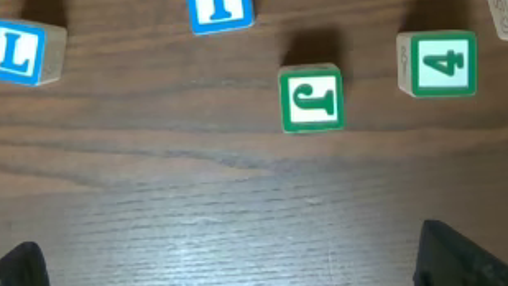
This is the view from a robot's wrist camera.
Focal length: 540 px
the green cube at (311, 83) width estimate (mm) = 29
